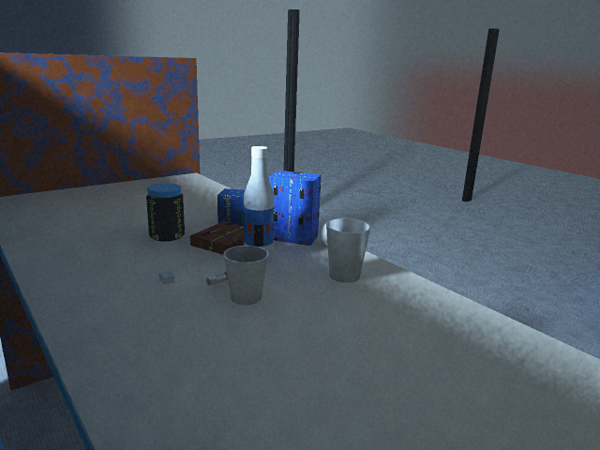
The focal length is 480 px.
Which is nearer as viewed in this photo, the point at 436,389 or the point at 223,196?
the point at 436,389

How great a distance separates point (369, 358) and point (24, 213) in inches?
38.26

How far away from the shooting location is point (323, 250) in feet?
3.463

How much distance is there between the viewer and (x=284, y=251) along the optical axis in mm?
1042

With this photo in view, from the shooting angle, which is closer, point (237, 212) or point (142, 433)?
point (142, 433)

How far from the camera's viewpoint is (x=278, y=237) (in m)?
1.095

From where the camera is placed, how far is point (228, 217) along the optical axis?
117.5 centimetres

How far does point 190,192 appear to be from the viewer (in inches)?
56.77

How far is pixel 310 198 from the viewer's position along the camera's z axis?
104.3 cm

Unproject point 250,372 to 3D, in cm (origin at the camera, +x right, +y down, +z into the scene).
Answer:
(-6.6, 19.7, 64.6)

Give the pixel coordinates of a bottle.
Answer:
(259, 204)

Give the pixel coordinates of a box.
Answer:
[218, 237]

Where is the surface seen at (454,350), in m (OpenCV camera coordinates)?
(0.227, 0.184, 0.714)

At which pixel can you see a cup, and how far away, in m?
(246, 274), 0.788 m

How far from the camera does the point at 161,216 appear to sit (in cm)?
104.5

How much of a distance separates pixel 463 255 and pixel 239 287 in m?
2.130

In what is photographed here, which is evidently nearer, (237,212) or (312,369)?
(312,369)

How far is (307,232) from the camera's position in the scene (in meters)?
1.070

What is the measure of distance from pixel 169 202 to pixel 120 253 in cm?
14.6

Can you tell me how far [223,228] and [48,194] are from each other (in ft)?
2.006
